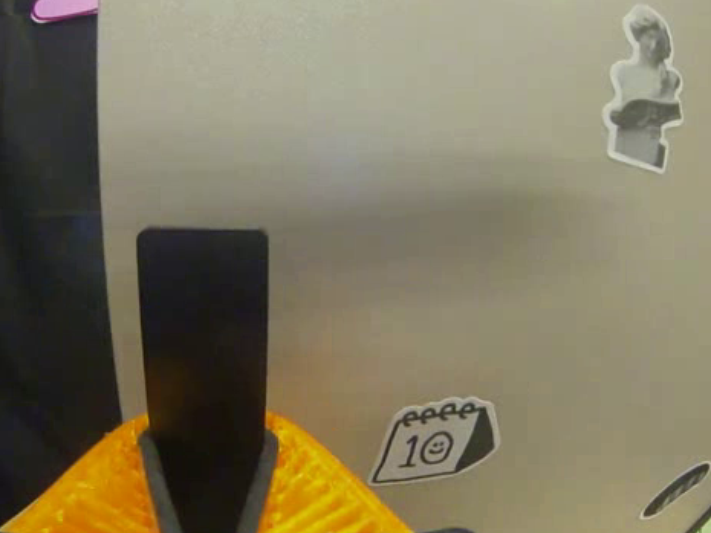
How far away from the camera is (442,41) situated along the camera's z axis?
0.153 metres

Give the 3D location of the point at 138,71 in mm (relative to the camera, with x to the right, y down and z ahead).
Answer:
(-69, -74, 136)

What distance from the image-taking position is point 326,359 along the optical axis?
6.81 inches

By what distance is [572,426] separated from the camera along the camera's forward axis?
0.672 ft

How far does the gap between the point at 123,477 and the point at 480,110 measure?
0.556 ft

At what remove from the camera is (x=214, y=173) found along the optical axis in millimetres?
149

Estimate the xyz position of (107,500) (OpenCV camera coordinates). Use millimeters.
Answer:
(-53, 66, 93)

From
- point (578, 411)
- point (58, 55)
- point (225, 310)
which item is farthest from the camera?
point (58, 55)

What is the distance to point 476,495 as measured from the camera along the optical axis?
0.207m

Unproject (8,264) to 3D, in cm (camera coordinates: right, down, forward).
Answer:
(-65.6, 1.4, 75.8)

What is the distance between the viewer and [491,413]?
0.193 metres

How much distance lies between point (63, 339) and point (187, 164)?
86.0cm

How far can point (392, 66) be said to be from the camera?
152 mm

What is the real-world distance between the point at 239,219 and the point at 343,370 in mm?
73

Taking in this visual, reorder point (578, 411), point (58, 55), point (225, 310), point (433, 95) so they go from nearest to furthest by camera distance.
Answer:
point (225, 310), point (433, 95), point (578, 411), point (58, 55)

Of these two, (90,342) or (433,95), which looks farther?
(90,342)

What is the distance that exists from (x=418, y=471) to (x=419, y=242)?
113 millimetres

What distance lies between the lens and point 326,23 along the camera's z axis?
145 mm

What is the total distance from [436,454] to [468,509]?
5.1 centimetres

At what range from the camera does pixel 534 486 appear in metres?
0.212

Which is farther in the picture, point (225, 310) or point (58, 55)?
point (58, 55)

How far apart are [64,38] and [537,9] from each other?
0.911 m

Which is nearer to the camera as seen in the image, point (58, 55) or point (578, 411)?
point (578, 411)
